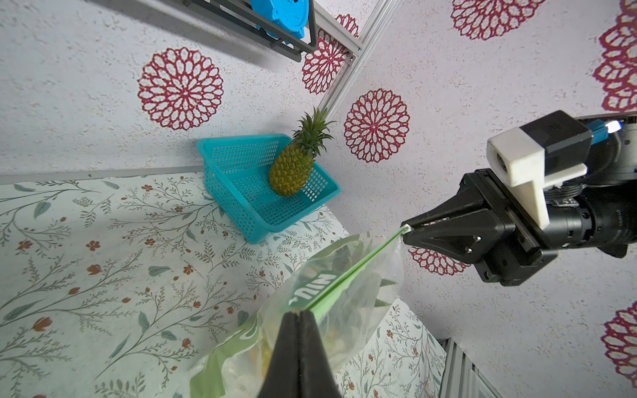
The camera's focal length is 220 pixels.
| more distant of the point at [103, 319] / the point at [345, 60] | The point at [345, 60] |
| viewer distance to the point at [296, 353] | 7.1 cm |
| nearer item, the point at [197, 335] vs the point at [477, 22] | The point at [197, 335] |
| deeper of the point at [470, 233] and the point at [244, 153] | The point at [244, 153] |
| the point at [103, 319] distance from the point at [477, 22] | 88.6 cm |
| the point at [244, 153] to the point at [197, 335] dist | 42.6 cm |
